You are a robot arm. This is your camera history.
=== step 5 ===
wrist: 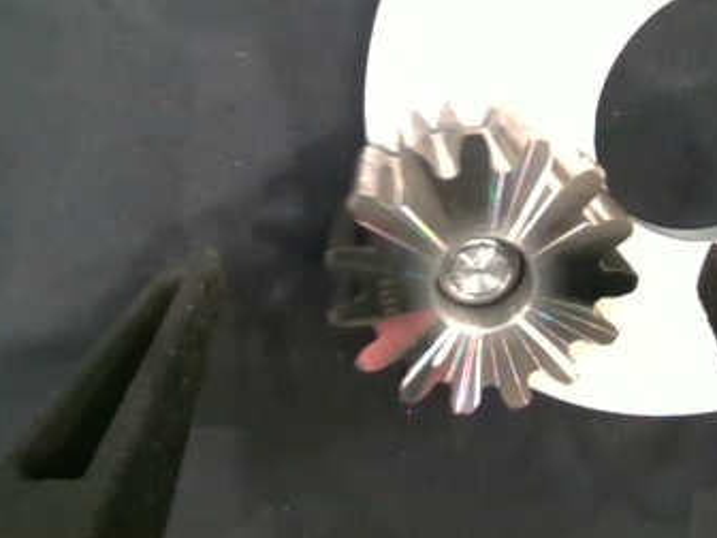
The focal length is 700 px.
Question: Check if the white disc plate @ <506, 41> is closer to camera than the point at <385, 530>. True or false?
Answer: True.

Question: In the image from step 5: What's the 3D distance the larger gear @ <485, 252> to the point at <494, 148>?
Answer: 0.017 metres.

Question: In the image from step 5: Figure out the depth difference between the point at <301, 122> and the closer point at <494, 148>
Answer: 0.036 metres.

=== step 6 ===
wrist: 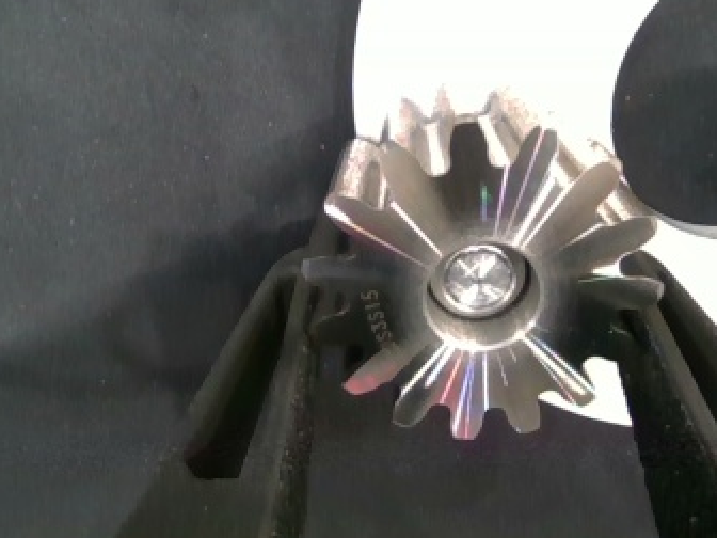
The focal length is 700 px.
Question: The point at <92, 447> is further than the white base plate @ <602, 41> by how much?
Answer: 0.045 metres.

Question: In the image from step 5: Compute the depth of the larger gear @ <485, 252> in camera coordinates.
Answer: 0.109 metres.

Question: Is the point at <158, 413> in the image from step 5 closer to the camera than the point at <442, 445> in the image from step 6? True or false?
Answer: True.

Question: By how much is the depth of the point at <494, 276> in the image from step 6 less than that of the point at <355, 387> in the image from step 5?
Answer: 0.063 metres.

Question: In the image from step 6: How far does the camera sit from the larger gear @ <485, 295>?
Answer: 0.101 metres.

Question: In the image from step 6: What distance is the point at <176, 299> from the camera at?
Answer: 0.141 metres.

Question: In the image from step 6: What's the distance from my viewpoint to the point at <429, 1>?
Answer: 0.111 metres.

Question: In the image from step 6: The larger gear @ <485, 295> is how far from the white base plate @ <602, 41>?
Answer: 0.048 metres.

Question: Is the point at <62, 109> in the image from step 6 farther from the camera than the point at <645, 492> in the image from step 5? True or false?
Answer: False.

